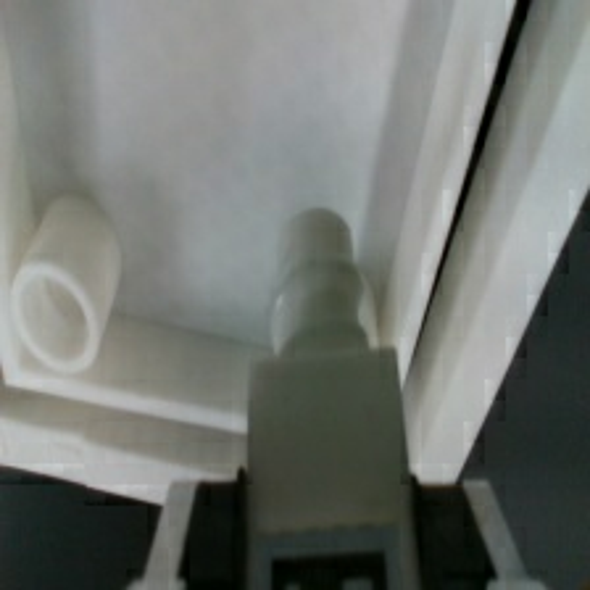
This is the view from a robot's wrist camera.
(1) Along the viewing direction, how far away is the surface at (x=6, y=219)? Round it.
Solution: 16 cm.
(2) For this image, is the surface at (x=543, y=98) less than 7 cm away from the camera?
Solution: No.
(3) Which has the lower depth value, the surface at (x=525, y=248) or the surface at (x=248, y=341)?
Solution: The surface at (x=525, y=248).
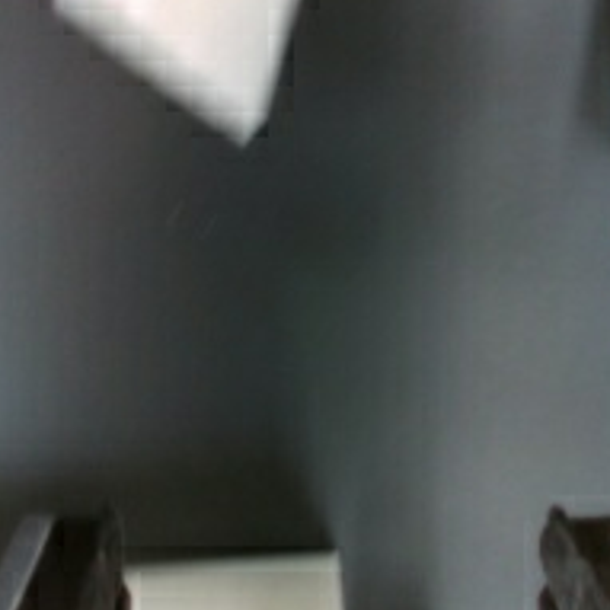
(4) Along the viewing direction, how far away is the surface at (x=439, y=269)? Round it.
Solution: 13 cm.
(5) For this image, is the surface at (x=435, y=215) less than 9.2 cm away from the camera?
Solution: No.
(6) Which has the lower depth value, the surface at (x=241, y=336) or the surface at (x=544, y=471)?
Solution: The surface at (x=241, y=336).
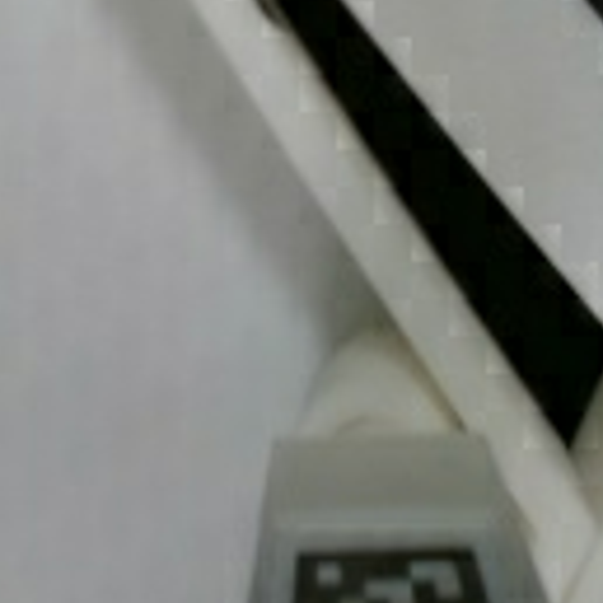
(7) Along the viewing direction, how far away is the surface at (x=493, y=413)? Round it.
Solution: 11 cm.
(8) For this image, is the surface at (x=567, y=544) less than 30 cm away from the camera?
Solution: Yes.
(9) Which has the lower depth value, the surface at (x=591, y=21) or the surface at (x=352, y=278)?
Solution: The surface at (x=591, y=21).
